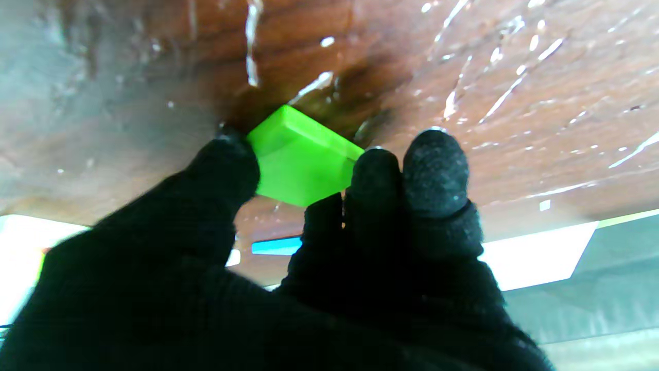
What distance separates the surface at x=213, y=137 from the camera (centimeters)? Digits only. 9.1
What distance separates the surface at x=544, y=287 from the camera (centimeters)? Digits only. 43.3
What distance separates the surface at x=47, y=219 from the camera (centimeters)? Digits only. 12.8
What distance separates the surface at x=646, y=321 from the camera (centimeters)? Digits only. 37.6
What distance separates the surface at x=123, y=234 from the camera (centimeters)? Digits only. 6.1
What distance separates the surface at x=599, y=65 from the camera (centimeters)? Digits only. 8.9
